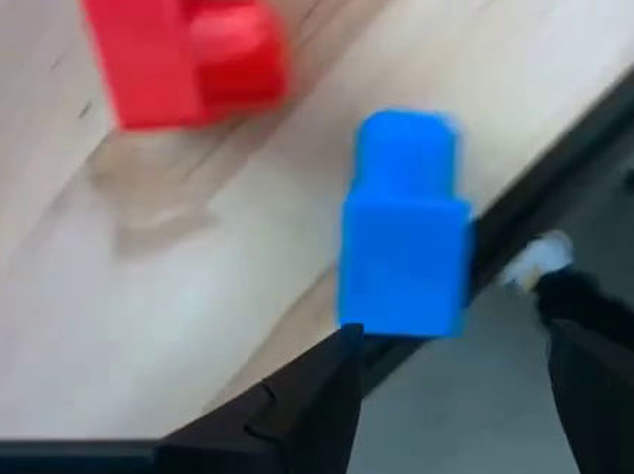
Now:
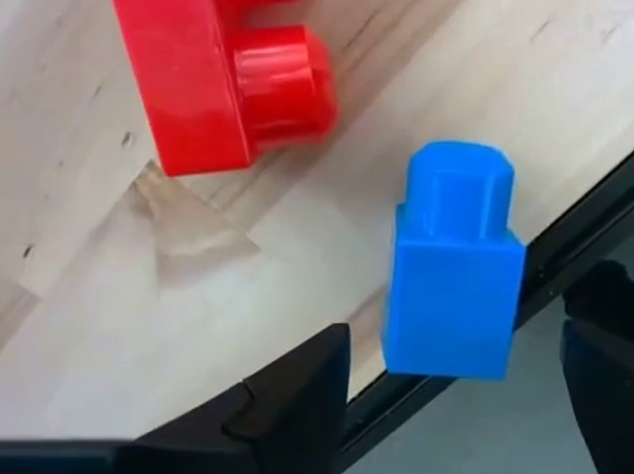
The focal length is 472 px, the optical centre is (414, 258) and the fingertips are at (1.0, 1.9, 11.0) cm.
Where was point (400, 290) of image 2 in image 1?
[353, 250]
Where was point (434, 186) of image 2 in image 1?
[383, 148]
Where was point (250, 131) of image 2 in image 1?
[204, 91]
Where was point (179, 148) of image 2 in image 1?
[134, 100]
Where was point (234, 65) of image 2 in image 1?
[188, 31]
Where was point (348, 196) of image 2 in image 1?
[302, 169]
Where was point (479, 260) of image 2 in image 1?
[428, 217]
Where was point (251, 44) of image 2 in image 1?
[205, 15]
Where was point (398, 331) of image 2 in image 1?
[352, 290]
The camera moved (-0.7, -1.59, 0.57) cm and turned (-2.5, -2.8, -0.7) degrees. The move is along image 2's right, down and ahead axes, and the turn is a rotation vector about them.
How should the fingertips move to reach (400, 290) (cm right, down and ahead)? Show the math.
Match in image 1: (353, 250)
Lens distortion: small
Corrected for the turn = (353, 250) rotated by (2.5, 2.8, 0.7) degrees = (376, 229)
Shift in y = 229 − 290 = -61 px
Pixels from centre = 229 − 258 = -29 px
Depth = (focal length × move down − pixels from centre × move ahead) / shift = (472 × (-1.59) − (-29) × 0.57) / (-61) = (-750.48 − (-16.53)) / (-61) = -733.95 / (-61) = 12.0 cm
Right of the camera = (x − centre x) × depth / focal length = (400 − 414) × 12.0 / 472 = -0.4 cm
Down from the camera = (y − centre y) × depth / focal length = (290 − 258) × 12.0 / 472 = 0.8 cm
Offset = (right, down, depth) − fingertips = (-0.4, 0.8, 12.0) − (1.0, 1.9, 11.0) = (-1.4, -1.1, 1.0) cm
Between the fingers? maybe
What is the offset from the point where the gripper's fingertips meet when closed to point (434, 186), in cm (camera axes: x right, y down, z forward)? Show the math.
Match in image 1: (383, 148)
Lens distortion: small
Corrected for the turn = (383, 148) rotated by (2.5, 2.8, 0.7) degrees = (407, 126)
Shift in y = 126 − 186 = -60 px
Pixels from centre = 126 − 258 = -132 px
Depth = (focal length × move down − pixels from centre × move ahead) / shift = (472 × (-1.59) − (-132) × 0.57) / (-60) = (-750.48 − (-75.24)) / (-60) = -675.24 / (-60) = 11.3 cm
Right of the camera = (x − centre x) × depth / focal length = (434 − 414) × 11.3 / 472 = 0.5 cm
Down from the camera = (y − centre y) × depth / focal length = (186 − 258) × 11.3 / 472 = -1.7 cm
Offset = (right, down, depth) − fingertips = (0.5, -1.7, 11.3) − (1.0, 1.9, 11.0) = (-0.5, -3.6, 0.3) cm
Between the fingers? no
